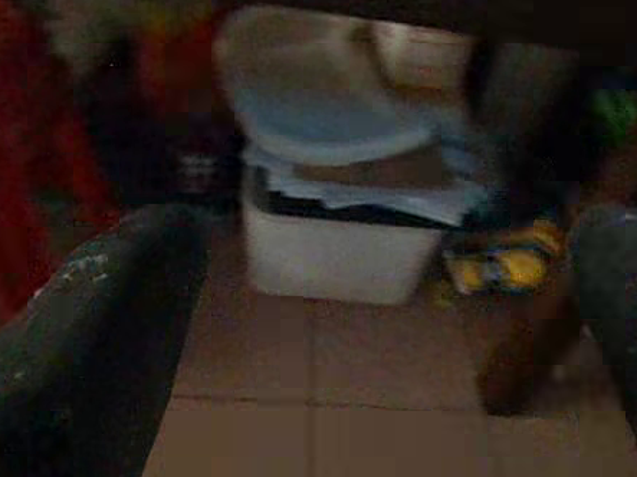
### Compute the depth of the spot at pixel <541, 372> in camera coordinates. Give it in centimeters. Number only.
80.7

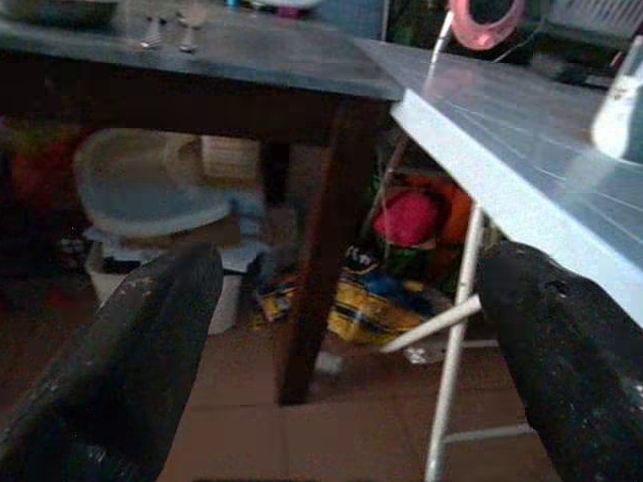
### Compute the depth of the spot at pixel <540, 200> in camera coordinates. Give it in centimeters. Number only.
28.7

